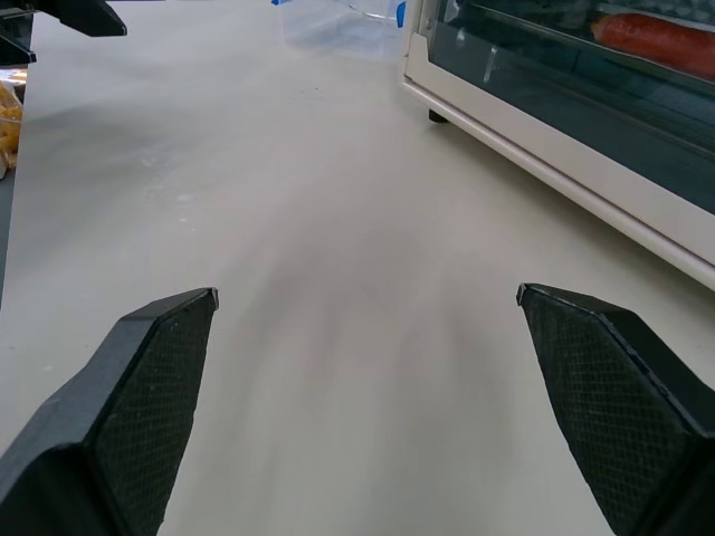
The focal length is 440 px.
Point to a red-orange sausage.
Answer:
(659, 39)

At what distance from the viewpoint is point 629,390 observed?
0.065m

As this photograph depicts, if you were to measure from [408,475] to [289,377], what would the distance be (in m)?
0.055

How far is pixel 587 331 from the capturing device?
0.076m

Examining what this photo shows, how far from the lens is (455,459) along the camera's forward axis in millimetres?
138

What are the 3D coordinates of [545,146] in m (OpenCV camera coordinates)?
(0.100, -0.063, 0.227)

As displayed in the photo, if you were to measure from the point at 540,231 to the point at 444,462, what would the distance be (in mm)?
143

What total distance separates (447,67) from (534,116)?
0.070 meters

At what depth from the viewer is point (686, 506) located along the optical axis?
5.7cm

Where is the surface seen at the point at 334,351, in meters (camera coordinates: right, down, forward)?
(-0.007, 0.033, 0.175)

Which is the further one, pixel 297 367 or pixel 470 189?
pixel 470 189

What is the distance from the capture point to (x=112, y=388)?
0.060 meters

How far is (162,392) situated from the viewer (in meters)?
0.072

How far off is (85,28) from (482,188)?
265 millimetres

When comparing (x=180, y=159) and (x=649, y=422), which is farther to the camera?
(x=180, y=159)

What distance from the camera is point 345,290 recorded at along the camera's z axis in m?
0.197

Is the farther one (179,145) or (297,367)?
(179,145)

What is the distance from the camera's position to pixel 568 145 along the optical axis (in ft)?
0.714
